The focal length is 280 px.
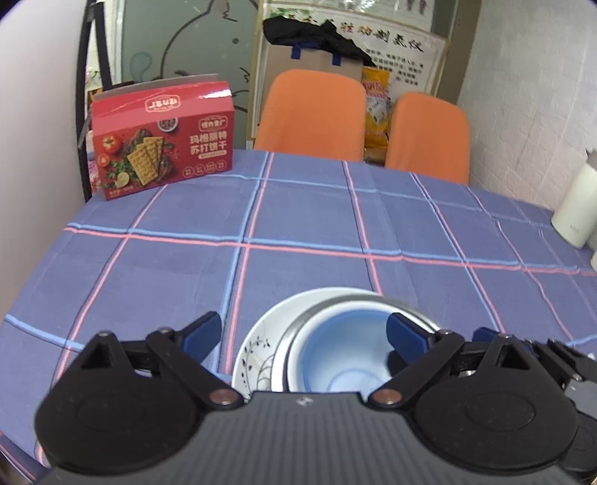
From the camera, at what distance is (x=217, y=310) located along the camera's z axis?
0.790 ft

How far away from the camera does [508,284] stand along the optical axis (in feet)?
1.071

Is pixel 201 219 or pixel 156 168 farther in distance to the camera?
pixel 156 168

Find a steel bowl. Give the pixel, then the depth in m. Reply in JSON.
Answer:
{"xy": [358, 299], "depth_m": 0.196}

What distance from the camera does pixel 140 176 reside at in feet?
1.168

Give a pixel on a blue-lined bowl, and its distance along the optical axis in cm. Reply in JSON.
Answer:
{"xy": [336, 351], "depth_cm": 18.5}

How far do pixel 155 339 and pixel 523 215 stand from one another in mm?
739

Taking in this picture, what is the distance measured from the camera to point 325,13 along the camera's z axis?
3.122 ft

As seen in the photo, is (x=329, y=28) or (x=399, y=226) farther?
(x=329, y=28)

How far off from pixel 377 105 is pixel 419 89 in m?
0.305

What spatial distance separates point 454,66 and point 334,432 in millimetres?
1597

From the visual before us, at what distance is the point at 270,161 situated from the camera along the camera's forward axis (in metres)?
0.493

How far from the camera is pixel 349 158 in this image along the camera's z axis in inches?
35.22

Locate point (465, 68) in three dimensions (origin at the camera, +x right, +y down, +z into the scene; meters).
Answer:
(0.821, -0.944, 1.055)

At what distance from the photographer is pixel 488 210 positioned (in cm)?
49.7

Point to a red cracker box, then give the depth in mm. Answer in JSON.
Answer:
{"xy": [161, 138], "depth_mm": 342}

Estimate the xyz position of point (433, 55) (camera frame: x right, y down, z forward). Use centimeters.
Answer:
(62.6, -96.8, 104.3)

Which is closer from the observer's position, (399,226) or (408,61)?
(399,226)

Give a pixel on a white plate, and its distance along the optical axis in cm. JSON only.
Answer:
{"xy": [258, 347], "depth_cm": 17.3}

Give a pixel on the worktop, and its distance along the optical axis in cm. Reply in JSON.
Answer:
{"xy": [299, 224], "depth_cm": 36.0}

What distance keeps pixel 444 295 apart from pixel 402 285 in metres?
0.056

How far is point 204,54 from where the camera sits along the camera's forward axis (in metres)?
1.086
